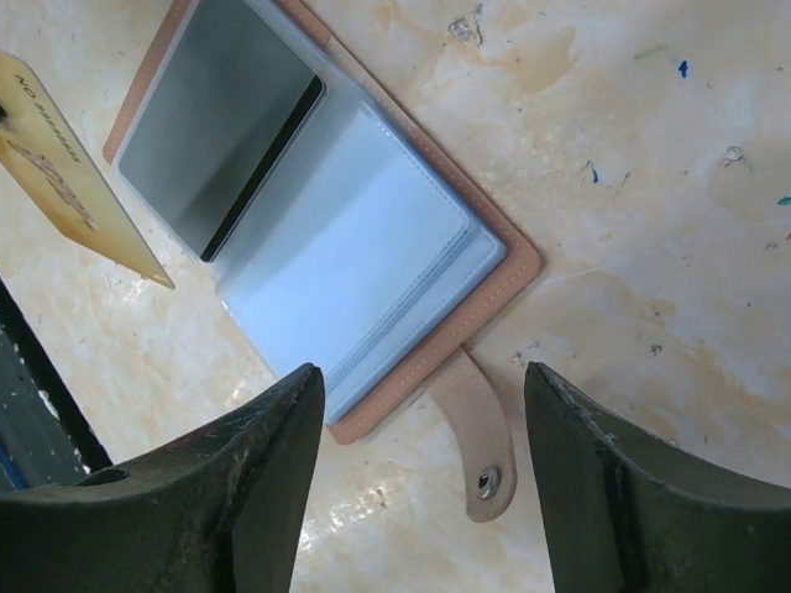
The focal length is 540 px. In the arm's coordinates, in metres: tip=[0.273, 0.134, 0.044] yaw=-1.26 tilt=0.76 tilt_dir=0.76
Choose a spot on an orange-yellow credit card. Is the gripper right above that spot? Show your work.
Orange-yellow credit card: pixel (35, 145)
Spot straight below the gripper: (456, 348)
Gap right in the picture: about -0.098 m
Gap up in the picture: about 0.061 m
Picture right, in the arm's axes = (cos(yaw), sin(yaw)) = (cos(-1.26), sin(-1.26)) = (0.306, -0.952)
Picture up, in the arm's axes = (-sin(yaw), cos(yaw)) = (0.952, 0.306)
Move = gap right * picture right + gap up * picture up = -0.098 * (0.306, -0.952) + 0.061 * (0.952, 0.306) = (0.028, 0.112) m
New position = tip + move = (0.273, 0.134) + (0.028, 0.112) = (0.301, 0.246) m
Distance to move = sqrt(0.028^2 + 0.112^2) = 0.115 m
Lined up (within 0.02 m)? 0.115 >= 0.02, so no
